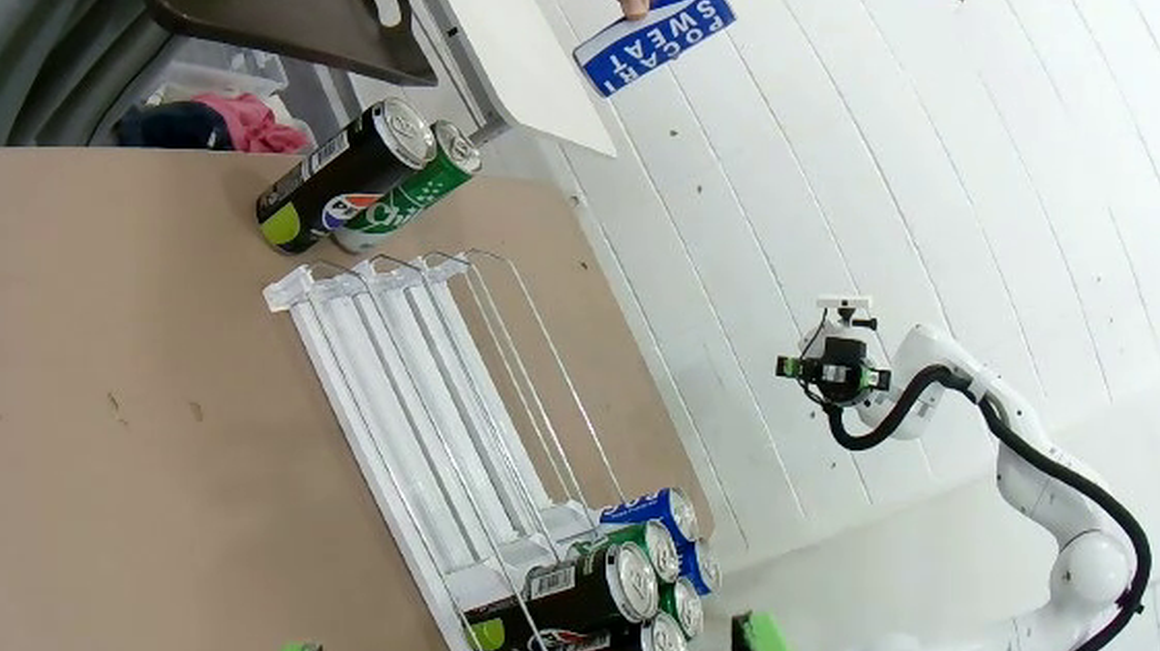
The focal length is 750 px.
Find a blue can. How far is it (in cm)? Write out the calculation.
Pixel: (699, 561)
Endpoints: (697, 540), (702, 593)
Apparent size = sqrt((702 - 697)^2 + (593 - 540)^2) = 53 px
True size: about 4.6 cm
Distance = focal length * true size / apparent size = 750 * 4.6 / 53 = 65.1 cm
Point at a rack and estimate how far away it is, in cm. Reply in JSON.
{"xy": [410, 342], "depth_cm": 61.3}
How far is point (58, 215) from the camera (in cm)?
36.0
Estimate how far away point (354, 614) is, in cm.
46.1
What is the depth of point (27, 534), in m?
0.292
